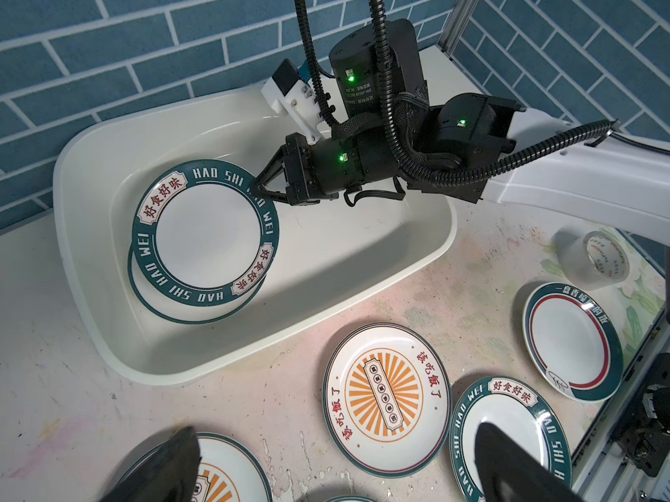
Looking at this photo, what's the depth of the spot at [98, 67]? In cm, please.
around 35 cm
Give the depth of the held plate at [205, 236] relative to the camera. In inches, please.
around 16 in
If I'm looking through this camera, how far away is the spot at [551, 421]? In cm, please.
around 39 cm
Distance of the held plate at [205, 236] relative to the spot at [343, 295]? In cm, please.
around 21 cm
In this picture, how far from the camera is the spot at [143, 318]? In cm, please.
around 35 cm
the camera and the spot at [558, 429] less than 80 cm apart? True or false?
true
